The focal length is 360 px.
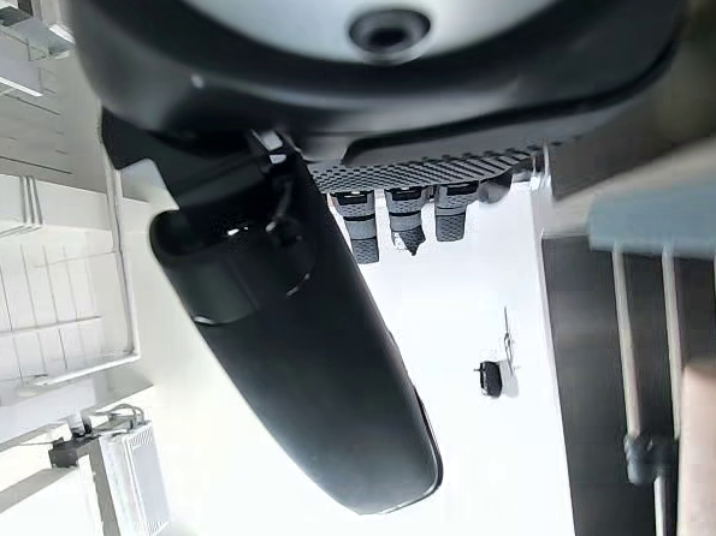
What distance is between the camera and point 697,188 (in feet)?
0.519

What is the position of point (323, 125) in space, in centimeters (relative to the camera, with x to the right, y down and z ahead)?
(-0.5, -2.0, 5.3)

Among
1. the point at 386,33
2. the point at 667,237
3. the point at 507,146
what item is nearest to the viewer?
the point at 386,33

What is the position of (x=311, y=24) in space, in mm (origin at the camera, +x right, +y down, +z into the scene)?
(-5, -26, 40)

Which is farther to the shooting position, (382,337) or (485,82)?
(382,337)

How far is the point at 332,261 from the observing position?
0.201 ft

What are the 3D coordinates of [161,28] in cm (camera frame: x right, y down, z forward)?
(-2.1, -2.5, 4.0)

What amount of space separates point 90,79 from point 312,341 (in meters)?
0.048

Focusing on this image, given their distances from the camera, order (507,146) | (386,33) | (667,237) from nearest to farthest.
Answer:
(386,33) < (507,146) < (667,237)

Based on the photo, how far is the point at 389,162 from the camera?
0.218ft

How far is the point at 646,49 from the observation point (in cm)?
4.7

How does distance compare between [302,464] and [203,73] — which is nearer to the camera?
[203,73]

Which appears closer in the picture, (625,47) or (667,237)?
(625,47)

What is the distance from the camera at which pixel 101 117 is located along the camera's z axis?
0.180 ft

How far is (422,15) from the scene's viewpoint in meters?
0.040

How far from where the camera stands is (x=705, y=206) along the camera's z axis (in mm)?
153

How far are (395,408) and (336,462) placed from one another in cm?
1.8

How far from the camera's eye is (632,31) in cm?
4.4

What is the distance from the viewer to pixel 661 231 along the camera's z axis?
0.585 feet

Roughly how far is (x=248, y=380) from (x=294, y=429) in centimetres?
1.4

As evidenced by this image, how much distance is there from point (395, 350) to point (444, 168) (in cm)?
3.9

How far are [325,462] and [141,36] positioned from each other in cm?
7.6

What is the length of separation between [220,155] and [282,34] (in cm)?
1.9
